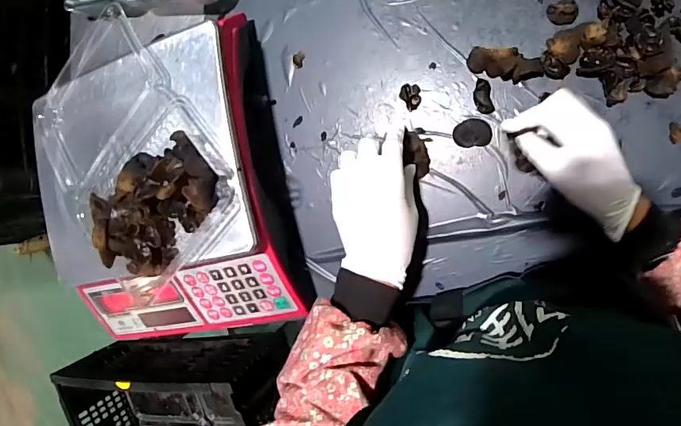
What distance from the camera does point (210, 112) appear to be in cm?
43.6

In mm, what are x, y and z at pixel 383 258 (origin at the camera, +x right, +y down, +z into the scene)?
(37, 40, 430)

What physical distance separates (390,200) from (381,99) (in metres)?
0.126

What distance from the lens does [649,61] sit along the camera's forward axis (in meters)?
0.397

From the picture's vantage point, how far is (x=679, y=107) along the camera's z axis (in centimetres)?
40.9

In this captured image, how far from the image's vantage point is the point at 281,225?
0.513 metres

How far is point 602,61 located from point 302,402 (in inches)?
17.10

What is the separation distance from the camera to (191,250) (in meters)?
0.453

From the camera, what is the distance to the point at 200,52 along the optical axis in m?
0.433

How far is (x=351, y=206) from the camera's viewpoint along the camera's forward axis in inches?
17.72

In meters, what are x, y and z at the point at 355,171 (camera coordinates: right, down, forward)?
(0.014, -0.038, 0.450)

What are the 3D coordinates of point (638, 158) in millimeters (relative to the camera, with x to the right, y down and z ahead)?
(305, -52, 430)

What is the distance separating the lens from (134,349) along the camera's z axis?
85.7 cm

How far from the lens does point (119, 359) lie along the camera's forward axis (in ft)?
2.626

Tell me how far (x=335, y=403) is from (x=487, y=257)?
0.728 ft
